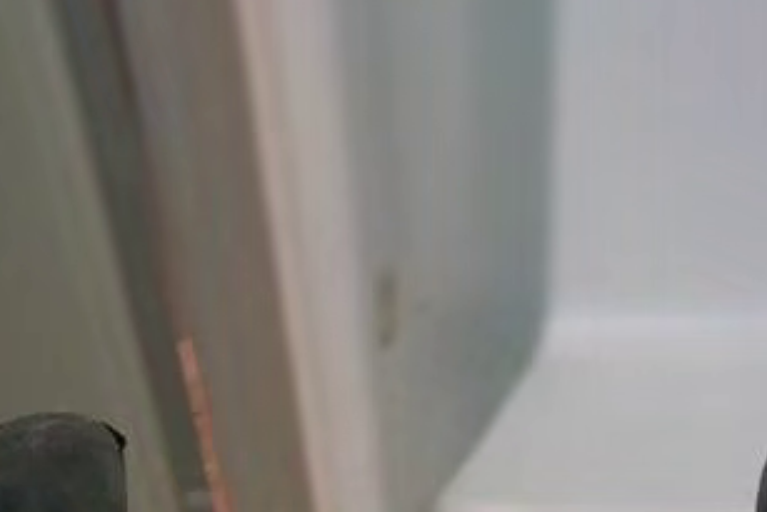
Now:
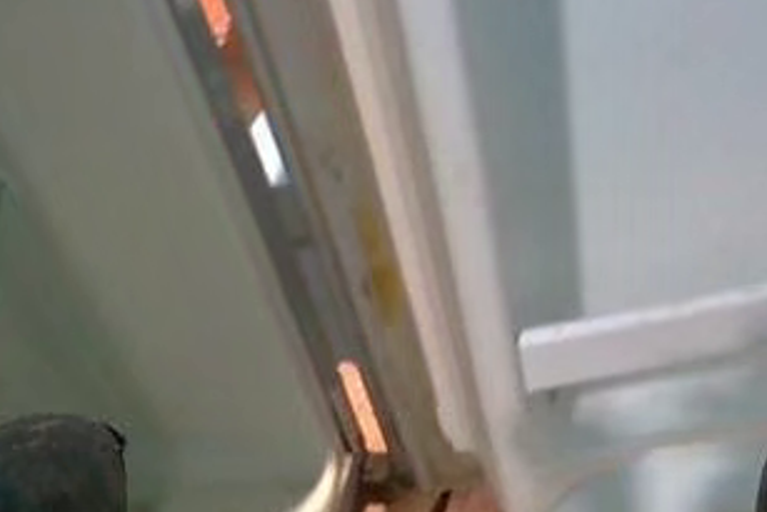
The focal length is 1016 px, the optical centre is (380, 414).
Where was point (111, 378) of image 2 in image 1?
out of view
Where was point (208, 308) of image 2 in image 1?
out of view
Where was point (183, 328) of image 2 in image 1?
out of view
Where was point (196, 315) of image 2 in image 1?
out of view
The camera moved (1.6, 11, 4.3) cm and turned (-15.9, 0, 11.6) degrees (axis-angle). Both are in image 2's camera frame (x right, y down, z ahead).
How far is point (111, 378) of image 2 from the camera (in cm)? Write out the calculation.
Same point in image 1: out of view, so can't triangulate
Depth by eye ≈ 45.3 cm
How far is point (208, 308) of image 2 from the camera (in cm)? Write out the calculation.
Same point in image 1: out of view, so can't triangulate
Depth by eye ≈ 41.8 cm
